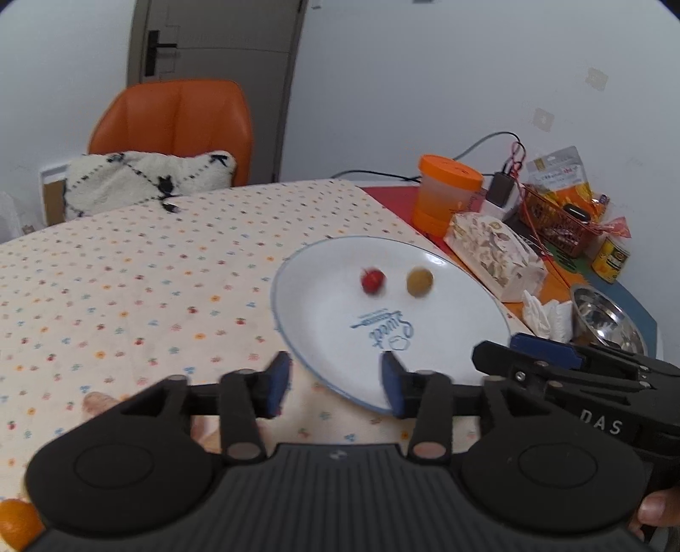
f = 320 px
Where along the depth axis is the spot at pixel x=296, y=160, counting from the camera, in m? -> 1.606 m
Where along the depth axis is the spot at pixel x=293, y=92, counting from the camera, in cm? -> 148.3 cm
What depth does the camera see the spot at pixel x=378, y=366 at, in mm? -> 240 mm
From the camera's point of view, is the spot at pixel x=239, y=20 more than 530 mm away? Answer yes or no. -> Yes
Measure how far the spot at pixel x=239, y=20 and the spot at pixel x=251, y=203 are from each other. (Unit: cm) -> 139.0 cm
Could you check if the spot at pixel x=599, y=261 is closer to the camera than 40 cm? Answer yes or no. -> No
